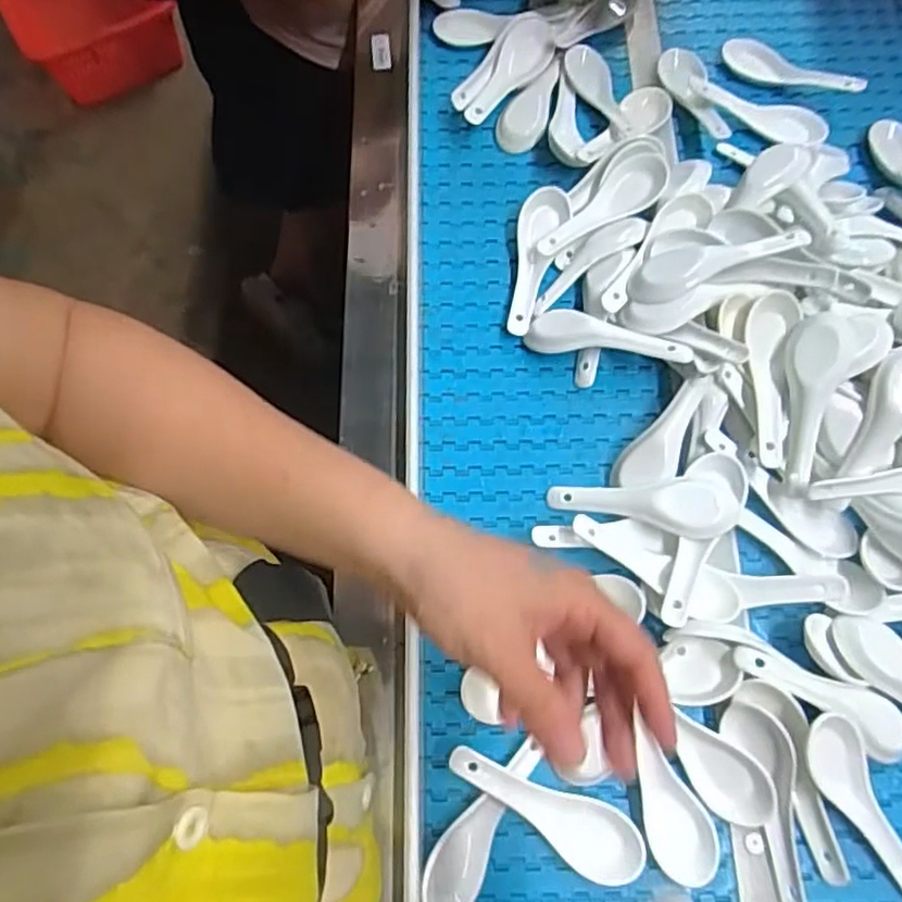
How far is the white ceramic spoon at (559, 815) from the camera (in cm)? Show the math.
Opposite edges: (462, 746), (631, 883)
Physical size across the line of sight ≈ 13.2 cm
Apparent size = √((631 − 462)² + (883 − 746)²) = 218 px
Focal length ≈ 710 px
Distance from the camera = focal length × physical size / apparent size = 710 × 13.2 / 218 = 43.0 cm
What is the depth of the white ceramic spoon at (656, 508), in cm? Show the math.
Opposite edges: (548, 506), (741, 506)
Physical size across the line of sight ≈ 13.2 cm
Apparent size = 741 − 548 = 193 px
Distance from the camera = focal length × physical size / apparent size = 710 × 13.2 / 193 = 48.6 cm
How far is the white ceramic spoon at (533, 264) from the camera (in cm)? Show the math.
Opposite edges: (561, 189), (507, 331)
Physical size across the line of sight ≈ 12.0 cm
Apparent size = √((561 − 507)² + (331 − 189)²) = 152 px
Distance from the camera = focal length × physical size / apparent size = 710 × 12.0 / 152 = 56.1 cm
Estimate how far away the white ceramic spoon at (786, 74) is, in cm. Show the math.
Opposite edges: (723, 43), (859, 92)
Physical size across the line of sight ≈ 12.7 cm
Apparent size = √((859 − 723)² + (92 − 43)²) = 145 px
Distance from the camera = focal length × physical size / apparent size = 710 × 12.7 / 145 = 62.2 cm
